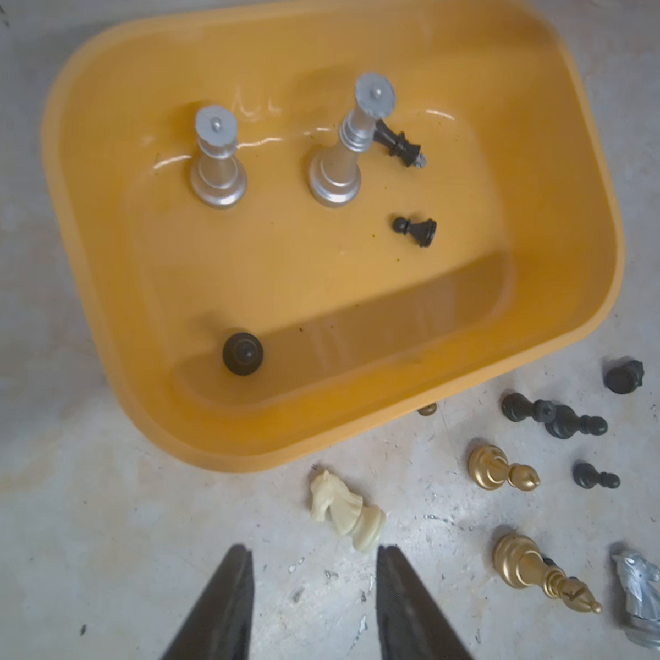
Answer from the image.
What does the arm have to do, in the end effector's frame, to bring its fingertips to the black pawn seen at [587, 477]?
right by 7.3 inches / down by 3.6 inches / forward by 4.5 inches
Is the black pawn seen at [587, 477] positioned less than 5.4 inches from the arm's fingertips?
no
